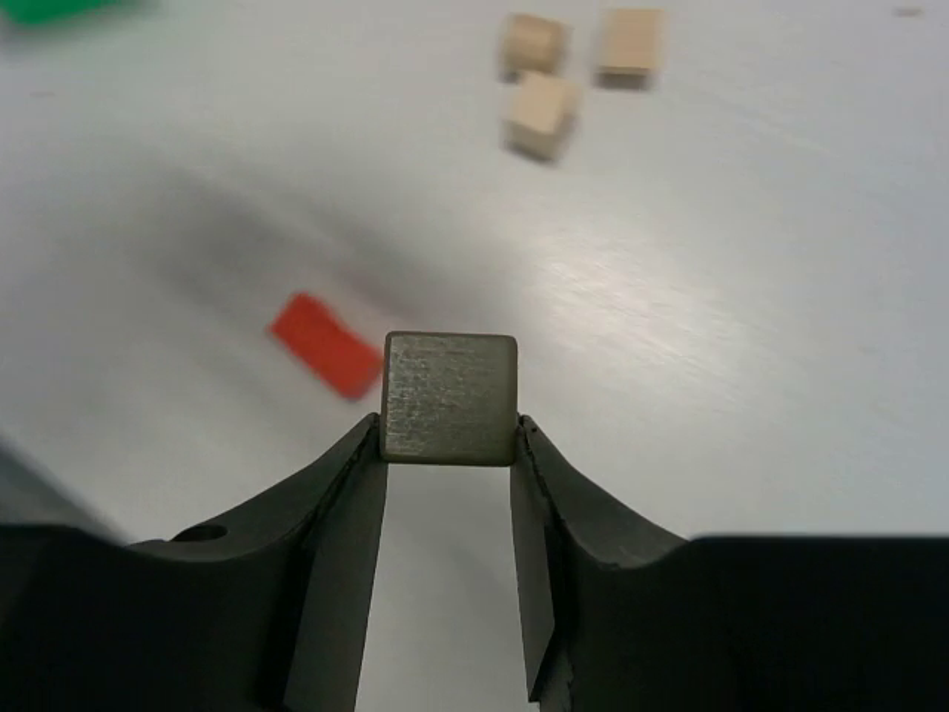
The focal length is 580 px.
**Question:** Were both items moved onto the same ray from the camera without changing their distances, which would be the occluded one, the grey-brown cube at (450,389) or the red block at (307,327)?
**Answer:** the red block

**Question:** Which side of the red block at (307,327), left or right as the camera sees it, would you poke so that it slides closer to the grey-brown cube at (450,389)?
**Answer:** left

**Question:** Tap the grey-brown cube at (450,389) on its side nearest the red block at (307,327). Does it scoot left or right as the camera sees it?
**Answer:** right

